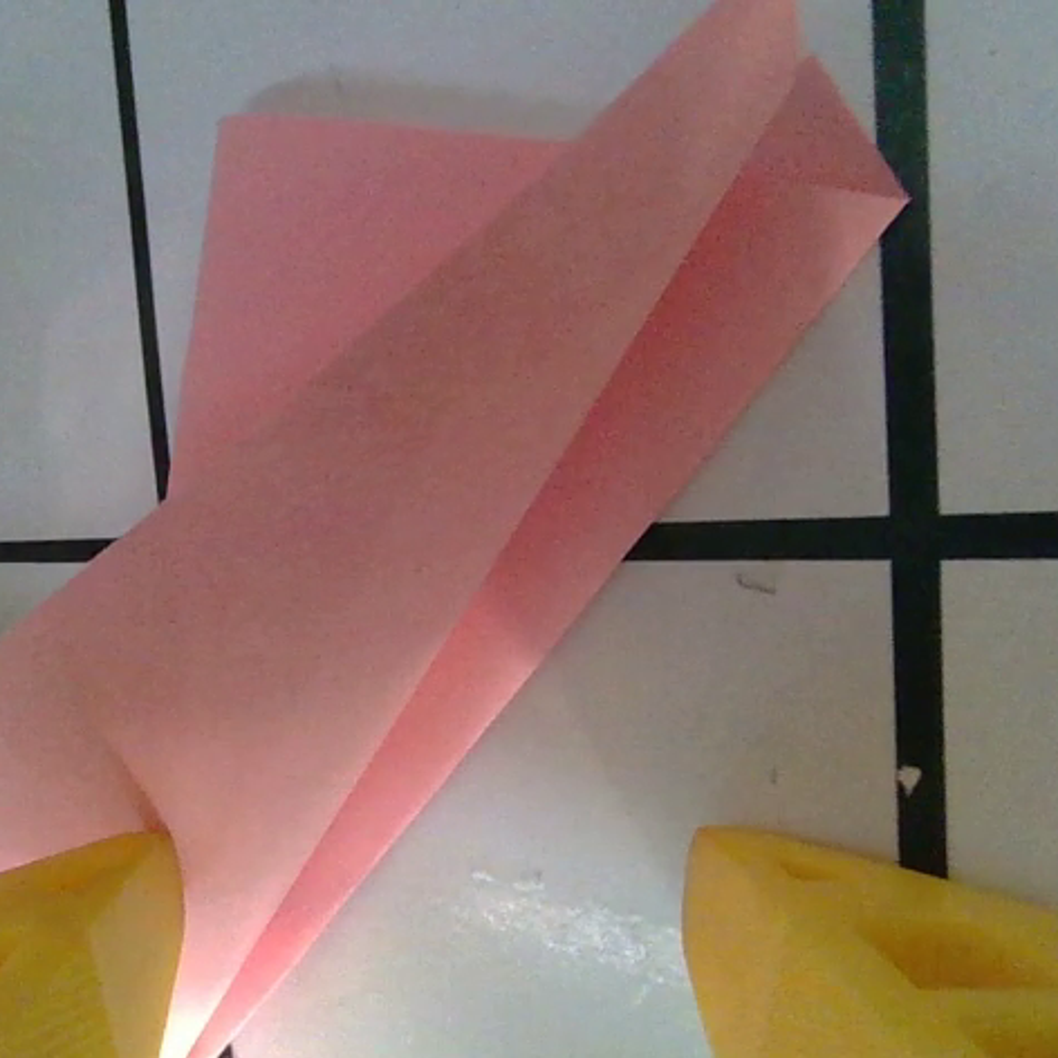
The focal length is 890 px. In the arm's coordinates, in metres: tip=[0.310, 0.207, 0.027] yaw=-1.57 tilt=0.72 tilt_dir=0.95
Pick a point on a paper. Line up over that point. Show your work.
Paper: pixel (467, 364)
Spot straight below the gripper: (507, 825)
Error right in the picture ≈ 0.002 m
Error up in the picture ≈ 0.054 m
Picture right, in the arm's axes = (cos(yaw), sin(yaw)) = (cos(-1.57), sin(-1.57)) = (0.001, -1.000)
Picture up, in the arm's axes = (-sin(yaw), cos(yaw)) = (1.000, 0.001)
Move = error right · picture right + error up · picture up = 0.002 · (0.001, -1.000) + 0.054 · (1.000, 0.001) = (0.054, -0.002) m
Goal = tip + move = (0.310, 0.207) + (0.054, -0.002) = (0.364, 0.205) m
Distance to move = √(0.054² + (-0.002)²) = 0.054 m
Lined up before the move (within 0.02 m)? 0.054 ≥ 0.02, so no
